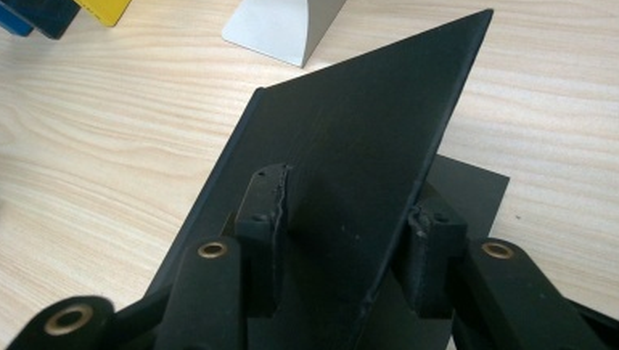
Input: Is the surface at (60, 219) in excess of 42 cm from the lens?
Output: No.
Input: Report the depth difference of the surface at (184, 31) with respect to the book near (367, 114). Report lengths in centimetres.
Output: 18.6 cm.
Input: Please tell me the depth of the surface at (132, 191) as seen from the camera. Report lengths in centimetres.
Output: 25.2 cm.
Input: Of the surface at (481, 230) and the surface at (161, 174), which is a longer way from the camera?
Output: The surface at (161, 174).
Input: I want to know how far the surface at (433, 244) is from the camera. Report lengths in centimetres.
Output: 7.0 cm.
